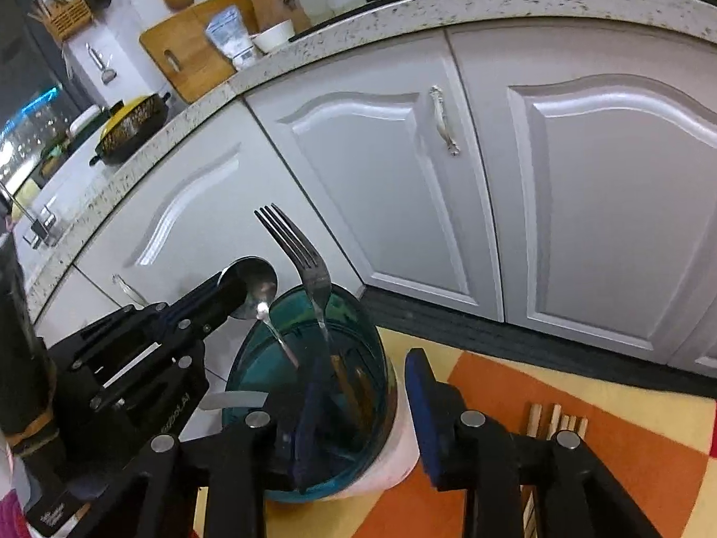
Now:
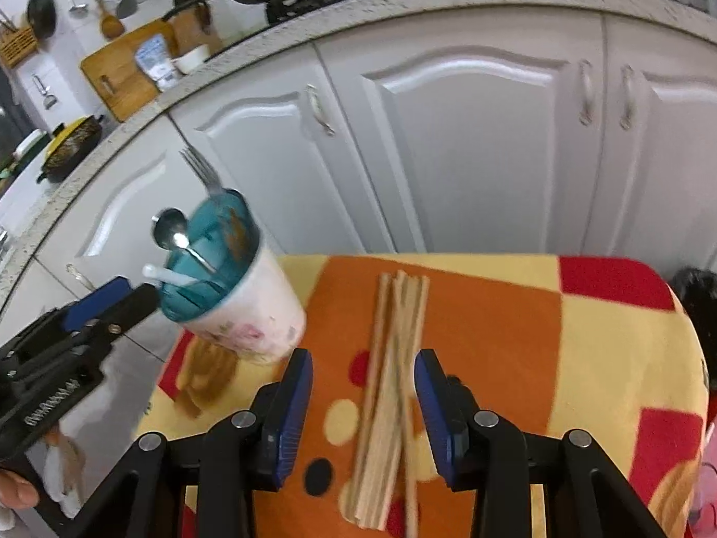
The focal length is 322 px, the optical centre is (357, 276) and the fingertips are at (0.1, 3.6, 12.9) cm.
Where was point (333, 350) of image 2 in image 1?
[453, 497]
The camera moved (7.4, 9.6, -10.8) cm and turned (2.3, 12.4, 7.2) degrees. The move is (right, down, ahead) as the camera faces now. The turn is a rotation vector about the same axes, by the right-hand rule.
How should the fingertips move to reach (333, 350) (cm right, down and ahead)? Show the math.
Match in image 1: (453, 497)
Lens distortion: too large to triangulate
Estimated depth ≈ 30.6 cm
Right of the camera ≈ -2.4 cm
Down from the camera ≈ 7.2 cm
From the fingertips = (right, down, depth) − fingertips = (-2.4, 7.2, 30.6) − (0.1, 3.6, 12.9) = (-2.5, 3.6, 17.7) cm
Between the fingers? no
